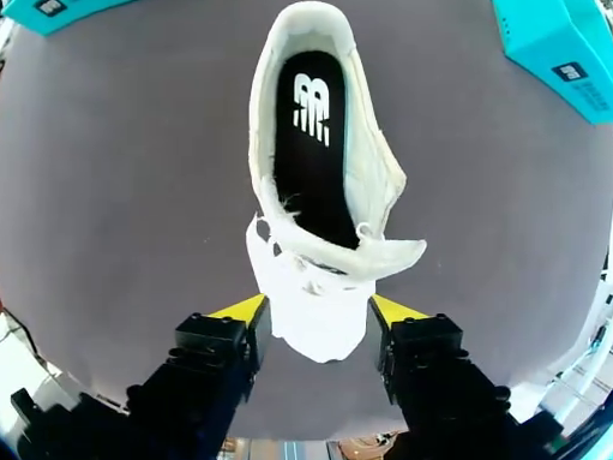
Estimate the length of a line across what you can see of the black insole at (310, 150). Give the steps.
True size ≈ 5.6 cm
Edge pixels: (274, 154), (344, 148)
Size in pixels = √((344 − 274)² + (154 − 148)²) = 70 px
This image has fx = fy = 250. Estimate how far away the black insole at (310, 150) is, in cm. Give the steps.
Distance from the camera = focal length × true size ÷ size in pixels = 250 × 5.6 ÷ 70 = 20.0 cm
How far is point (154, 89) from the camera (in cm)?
20.4
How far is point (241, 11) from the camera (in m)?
0.21
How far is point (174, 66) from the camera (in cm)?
20.4
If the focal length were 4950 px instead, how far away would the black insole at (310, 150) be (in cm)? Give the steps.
Distance from the camera = focal length × true size ÷ size in pixels = 4950 × 5.6 ÷ 70 = 396.0 cm
